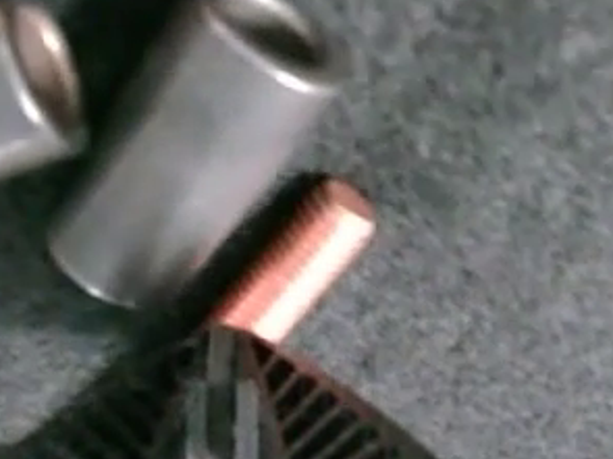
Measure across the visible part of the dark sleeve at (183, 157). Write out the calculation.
True size ≈ 3.8 cm
Edges: (89, 294), (290, 3)
Apparent size = √((290 − 89)² + (294 − 3)²) = 354 px
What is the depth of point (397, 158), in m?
0.107
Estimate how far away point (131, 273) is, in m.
0.100
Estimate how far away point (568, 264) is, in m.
0.121
